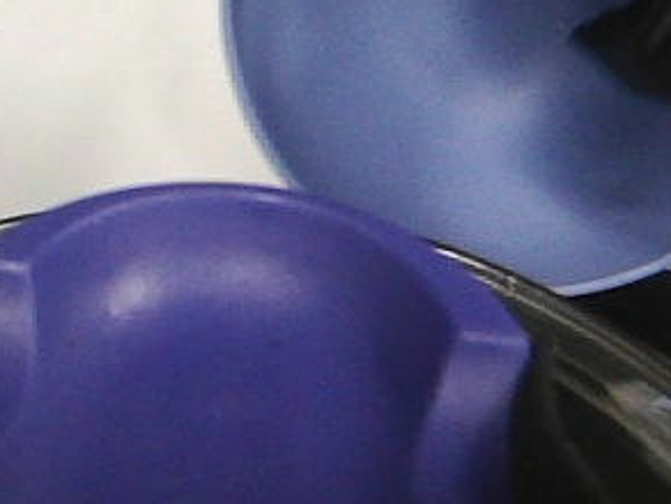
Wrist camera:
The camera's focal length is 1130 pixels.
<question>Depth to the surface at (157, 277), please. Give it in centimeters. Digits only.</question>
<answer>11.9</answer>
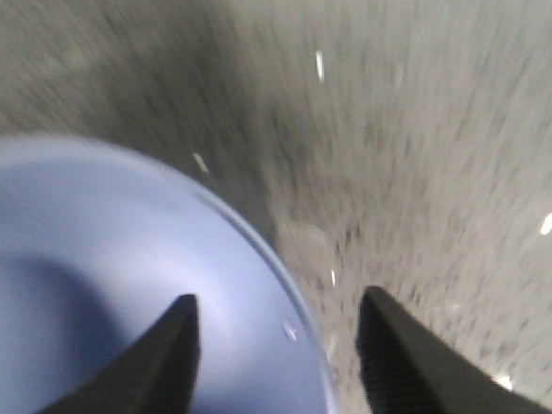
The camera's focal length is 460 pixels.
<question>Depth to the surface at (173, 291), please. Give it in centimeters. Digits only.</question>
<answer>19.0</answer>
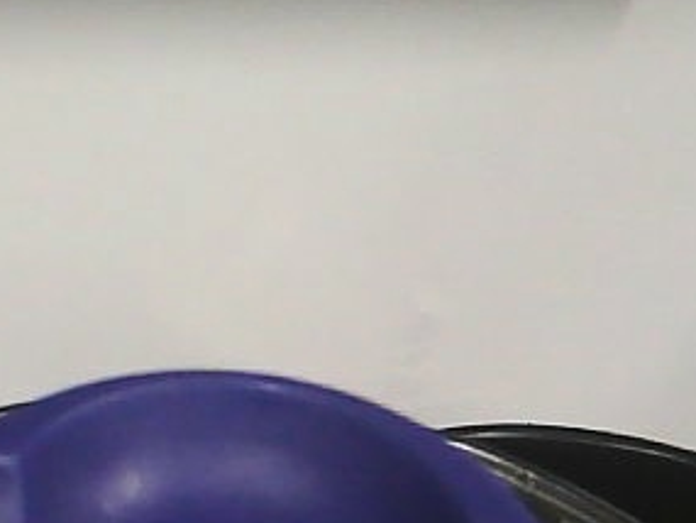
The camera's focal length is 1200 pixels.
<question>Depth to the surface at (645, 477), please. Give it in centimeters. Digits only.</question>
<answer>36.9</answer>
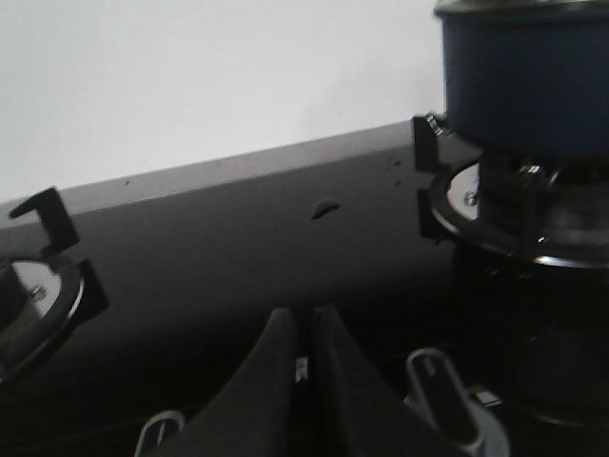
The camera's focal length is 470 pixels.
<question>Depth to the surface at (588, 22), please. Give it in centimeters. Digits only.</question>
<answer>21.8</answer>
